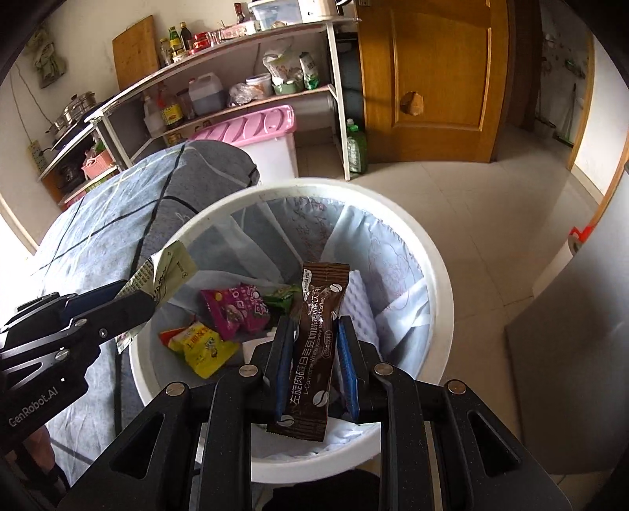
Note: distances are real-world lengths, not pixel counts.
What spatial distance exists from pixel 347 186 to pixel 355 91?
1006mm

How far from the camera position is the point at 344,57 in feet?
2.510

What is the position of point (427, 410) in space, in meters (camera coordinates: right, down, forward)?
(0.038, 0.048, 0.062)

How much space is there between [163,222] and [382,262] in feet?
0.804

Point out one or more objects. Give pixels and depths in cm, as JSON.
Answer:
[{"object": "plastic liner", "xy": [393, 252], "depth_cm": 19.6}, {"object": "brown coffee sachet", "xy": [315, 346], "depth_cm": 10.7}, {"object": "white bin", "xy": [436, 283], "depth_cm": 13.9}]

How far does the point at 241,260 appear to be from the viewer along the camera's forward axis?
0.852 ft

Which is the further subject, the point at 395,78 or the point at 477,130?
the point at 477,130

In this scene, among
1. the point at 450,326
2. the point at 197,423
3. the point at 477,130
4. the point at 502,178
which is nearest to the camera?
the point at 197,423

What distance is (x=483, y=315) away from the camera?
611mm

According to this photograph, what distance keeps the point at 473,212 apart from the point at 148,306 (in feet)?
3.658

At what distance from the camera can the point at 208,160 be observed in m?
0.378

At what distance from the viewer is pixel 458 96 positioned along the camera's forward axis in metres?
0.780

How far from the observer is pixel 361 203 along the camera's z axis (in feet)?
0.676

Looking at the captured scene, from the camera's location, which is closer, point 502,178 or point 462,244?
point 462,244

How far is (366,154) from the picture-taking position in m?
1.030

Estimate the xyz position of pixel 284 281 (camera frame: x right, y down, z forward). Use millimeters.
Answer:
(-36, 22, 314)

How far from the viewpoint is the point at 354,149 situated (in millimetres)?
965

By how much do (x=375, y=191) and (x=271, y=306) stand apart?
88.4 cm
